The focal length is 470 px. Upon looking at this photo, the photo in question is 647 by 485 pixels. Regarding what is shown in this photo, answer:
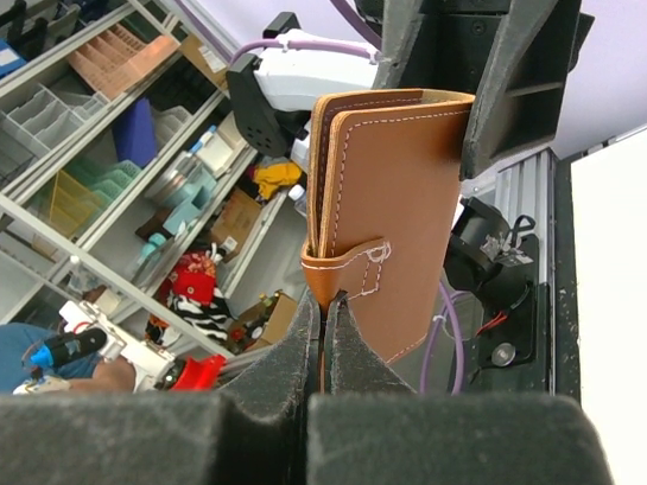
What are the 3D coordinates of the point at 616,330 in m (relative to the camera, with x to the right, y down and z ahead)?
(0.292, 0.087, 0.444)

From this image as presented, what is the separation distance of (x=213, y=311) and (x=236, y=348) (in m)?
0.221

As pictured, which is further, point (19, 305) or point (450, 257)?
point (19, 305)

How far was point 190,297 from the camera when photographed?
7.577 feet

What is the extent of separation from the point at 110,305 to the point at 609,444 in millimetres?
2227

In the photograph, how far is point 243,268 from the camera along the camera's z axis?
8.757 feet

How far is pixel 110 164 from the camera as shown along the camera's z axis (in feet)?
8.017

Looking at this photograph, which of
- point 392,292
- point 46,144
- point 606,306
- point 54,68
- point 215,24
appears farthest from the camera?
point 54,68

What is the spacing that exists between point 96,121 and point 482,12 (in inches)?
96.08

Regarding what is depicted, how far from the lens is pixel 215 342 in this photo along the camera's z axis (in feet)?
7.168

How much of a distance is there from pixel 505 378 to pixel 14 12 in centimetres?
276.4

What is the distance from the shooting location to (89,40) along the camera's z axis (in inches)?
97.64

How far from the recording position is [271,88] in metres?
0.435

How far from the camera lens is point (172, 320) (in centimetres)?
206.9

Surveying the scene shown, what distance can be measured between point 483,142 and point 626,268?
0.430m

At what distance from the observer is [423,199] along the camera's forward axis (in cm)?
15.2

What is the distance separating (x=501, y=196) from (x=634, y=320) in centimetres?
34.1

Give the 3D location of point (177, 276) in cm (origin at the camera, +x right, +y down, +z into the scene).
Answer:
(-71.7, 17.0, 233.2)

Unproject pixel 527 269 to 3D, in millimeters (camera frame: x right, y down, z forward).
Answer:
(259, 35, 576)

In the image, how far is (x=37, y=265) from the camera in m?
2.332

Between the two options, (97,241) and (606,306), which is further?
(97,241)

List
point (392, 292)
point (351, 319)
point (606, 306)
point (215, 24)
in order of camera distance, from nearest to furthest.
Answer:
point (351, 319) → point (392, 292) → point (606, 306) → point (215, 24)

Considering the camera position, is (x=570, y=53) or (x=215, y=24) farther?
(x=215, y=24)
